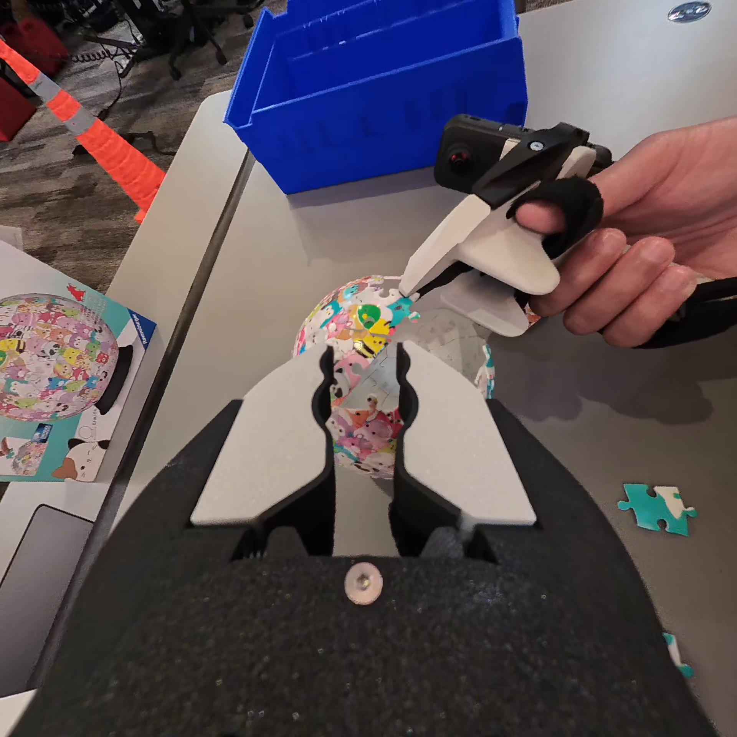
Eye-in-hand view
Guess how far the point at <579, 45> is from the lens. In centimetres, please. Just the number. 35.5
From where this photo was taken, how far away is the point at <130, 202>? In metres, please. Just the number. 1.808
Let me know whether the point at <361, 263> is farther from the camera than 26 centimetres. Yes
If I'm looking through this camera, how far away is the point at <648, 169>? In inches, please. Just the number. 5.4
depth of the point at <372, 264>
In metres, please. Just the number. 0.330
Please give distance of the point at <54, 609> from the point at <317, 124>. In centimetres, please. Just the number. 53.4
